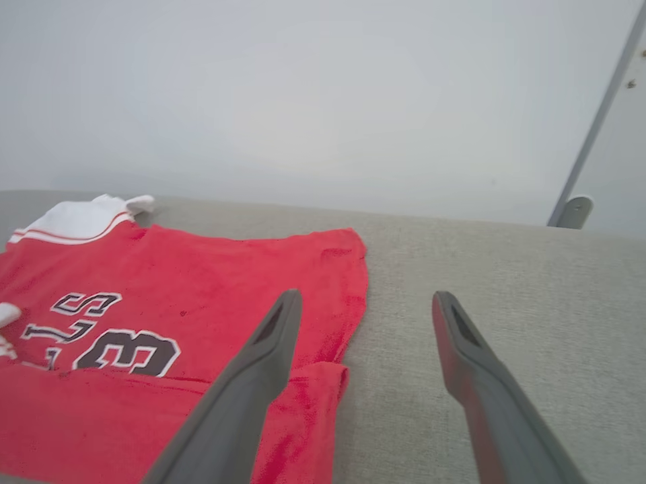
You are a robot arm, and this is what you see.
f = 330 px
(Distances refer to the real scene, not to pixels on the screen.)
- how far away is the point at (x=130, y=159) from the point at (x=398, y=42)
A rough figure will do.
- 509 millimetres
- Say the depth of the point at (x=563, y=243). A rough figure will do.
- 312 millimetres
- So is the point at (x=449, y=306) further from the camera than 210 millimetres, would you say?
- no
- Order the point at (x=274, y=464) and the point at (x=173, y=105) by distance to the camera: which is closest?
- the point at (x=274, y=464)
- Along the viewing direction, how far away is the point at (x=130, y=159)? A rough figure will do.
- 649 millimetres
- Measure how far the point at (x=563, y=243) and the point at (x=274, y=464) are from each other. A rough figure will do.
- 328 millimetres
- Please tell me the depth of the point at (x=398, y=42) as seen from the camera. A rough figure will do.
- 399 millimetres
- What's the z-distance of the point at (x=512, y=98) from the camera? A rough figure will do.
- 397 millimetres
